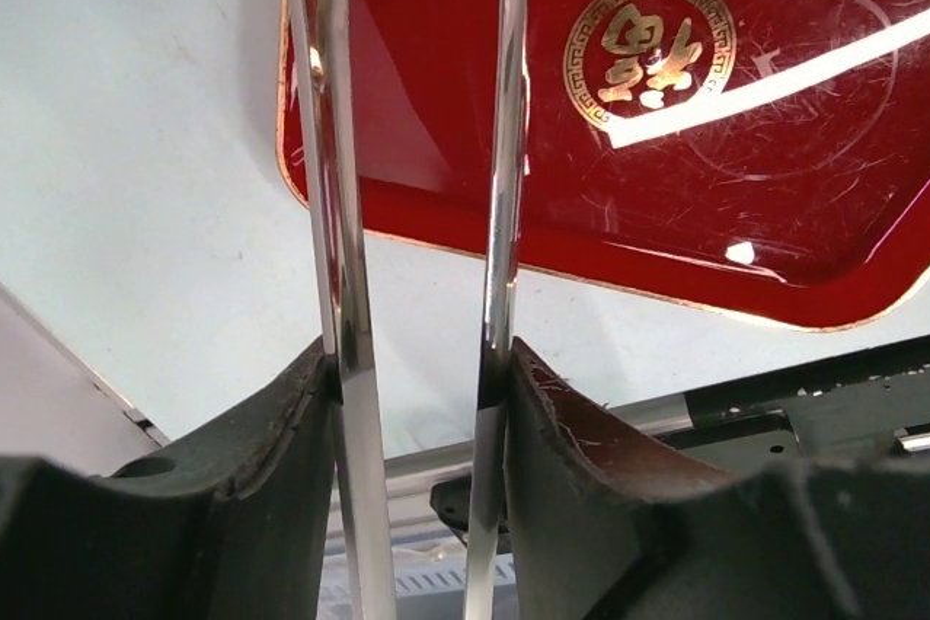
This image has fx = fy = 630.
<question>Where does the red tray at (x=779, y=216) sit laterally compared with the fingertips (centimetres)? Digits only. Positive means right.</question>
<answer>13.7</answer>
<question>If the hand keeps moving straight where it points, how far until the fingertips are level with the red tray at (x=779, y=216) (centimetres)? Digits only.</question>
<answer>8.7</answer>
